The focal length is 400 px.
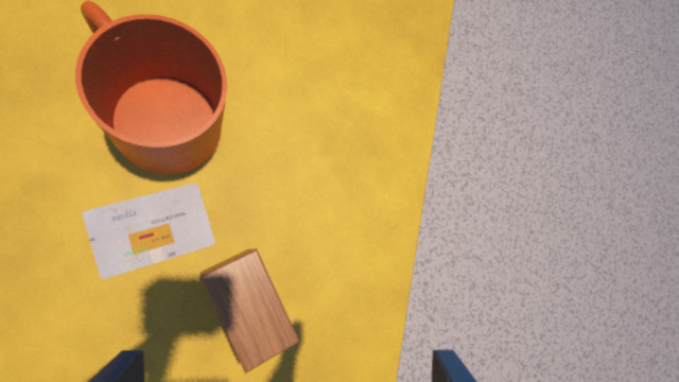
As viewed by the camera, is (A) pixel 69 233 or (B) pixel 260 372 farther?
(B) pixel 260 372

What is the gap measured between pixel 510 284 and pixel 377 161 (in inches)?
40.51

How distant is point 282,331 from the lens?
0.28 m

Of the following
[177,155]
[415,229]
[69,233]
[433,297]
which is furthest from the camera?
[433,297]

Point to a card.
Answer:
[148,229]

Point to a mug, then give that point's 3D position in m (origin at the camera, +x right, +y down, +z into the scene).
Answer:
(152,88), at (-0.154, -0.084, 0.329)

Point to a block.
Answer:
(249, 308)

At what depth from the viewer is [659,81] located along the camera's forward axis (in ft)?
5.24

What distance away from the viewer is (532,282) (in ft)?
4.14

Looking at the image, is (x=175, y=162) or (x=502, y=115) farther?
(x=502, y=115)

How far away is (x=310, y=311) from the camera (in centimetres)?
34.9

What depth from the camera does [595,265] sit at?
135.6 centimetres

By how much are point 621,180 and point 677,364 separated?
67.5 cm

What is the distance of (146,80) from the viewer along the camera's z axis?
32.8 cm

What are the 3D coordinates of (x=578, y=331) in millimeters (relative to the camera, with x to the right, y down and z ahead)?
(776, 456, 1294)

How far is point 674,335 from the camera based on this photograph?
56.22 inches

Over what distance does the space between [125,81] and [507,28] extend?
138.8cm

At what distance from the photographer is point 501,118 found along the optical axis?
1.31 metres

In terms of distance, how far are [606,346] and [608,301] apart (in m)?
0.14

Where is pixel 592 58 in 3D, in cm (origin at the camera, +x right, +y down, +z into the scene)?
(94.6, -49.4, 149.1)
